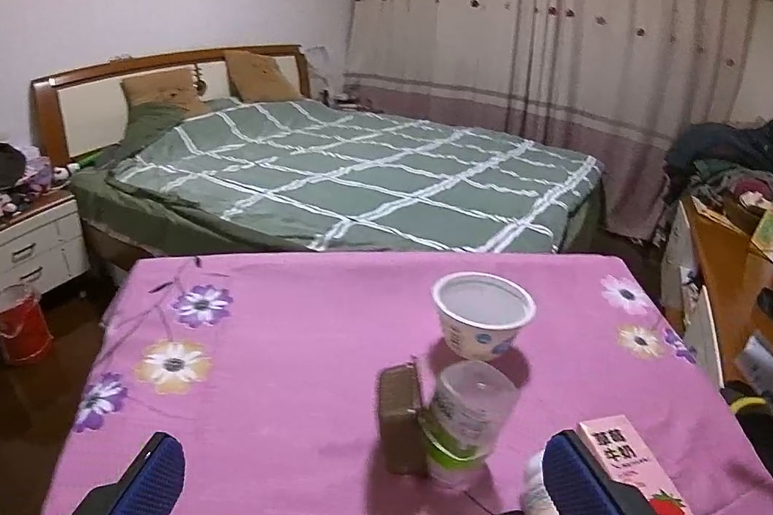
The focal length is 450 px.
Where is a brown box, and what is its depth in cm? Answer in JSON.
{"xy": [401, 431], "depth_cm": 26.5}
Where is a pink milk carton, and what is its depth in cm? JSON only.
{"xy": [630, 467], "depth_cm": 25.0}
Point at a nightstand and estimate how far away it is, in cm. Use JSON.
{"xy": [22, 251], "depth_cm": 144.9}
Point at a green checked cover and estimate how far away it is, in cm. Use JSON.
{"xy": [348, 178], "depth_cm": 146.4}
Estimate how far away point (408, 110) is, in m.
3.198
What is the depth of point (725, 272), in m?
1.047
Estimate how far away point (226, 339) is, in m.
0.415
